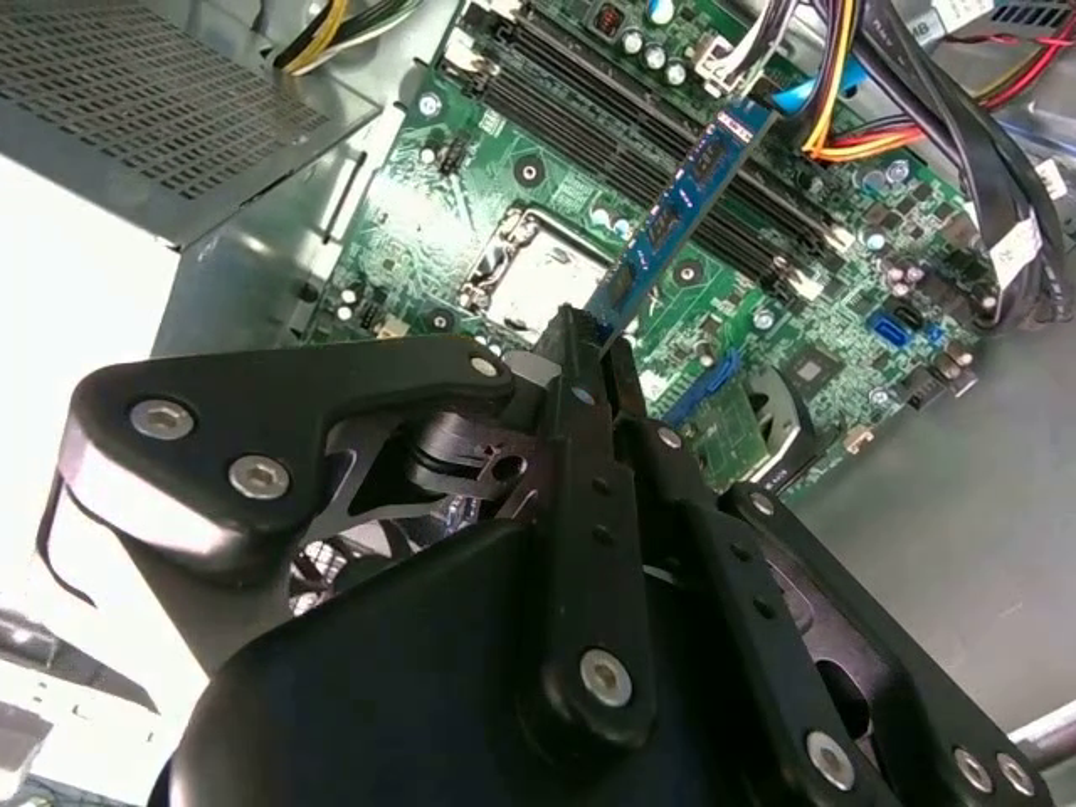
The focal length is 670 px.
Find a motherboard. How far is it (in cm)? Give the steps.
Position in the image: (809, 315)
Opposite edges: (400, 131), (976, 341)
Size in the image = √((976 − 400)² + (341 − 131)²) = 613 px
Real size ≈ 24.9 cm
Distance = focal length × real size ÷ size in the image = 670 × 24.9 ÷ 613 = 27.2 cm
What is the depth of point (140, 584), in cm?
6.9
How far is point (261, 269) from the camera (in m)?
0.20
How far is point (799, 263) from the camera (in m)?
0.25
